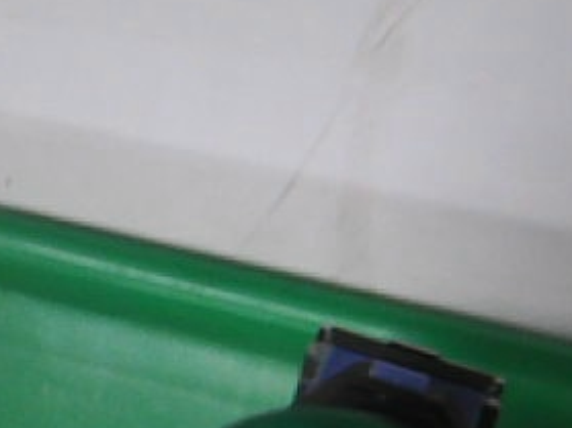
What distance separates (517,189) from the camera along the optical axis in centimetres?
23.4

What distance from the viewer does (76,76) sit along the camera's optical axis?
26.1 cm

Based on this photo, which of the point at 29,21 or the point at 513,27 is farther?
the point at 29,21

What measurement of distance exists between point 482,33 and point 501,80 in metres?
0.012

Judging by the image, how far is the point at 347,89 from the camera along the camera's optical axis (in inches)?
9.68

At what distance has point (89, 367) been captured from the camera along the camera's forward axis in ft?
0.838

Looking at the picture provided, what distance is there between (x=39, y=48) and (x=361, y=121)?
87 mm

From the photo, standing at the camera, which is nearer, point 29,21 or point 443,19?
point 443,19

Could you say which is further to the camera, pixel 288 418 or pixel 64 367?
pixel 64 367

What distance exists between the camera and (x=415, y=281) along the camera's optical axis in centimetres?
23.7

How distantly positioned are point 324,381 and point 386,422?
40mm

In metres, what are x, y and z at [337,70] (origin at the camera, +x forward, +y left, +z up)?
(0.247, -0.012, 0.035)

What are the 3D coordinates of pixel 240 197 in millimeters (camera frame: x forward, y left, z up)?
(249, 11, 4)

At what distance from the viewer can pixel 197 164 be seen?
25.2cm

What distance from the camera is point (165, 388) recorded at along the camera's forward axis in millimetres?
251

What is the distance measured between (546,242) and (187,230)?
0.087 m

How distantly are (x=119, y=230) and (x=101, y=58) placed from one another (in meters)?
0.044

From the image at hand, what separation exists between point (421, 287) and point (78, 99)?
0.100 m

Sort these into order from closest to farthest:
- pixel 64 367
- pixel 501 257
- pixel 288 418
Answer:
pixel 288 418 → pixel 501 257 → pixel 64 367

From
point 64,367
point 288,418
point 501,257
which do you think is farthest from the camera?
point 64,367

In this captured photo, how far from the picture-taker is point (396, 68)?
244mm

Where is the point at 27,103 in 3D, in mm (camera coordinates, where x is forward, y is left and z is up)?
(264, 67, 28)

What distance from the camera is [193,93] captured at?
0.254 metres
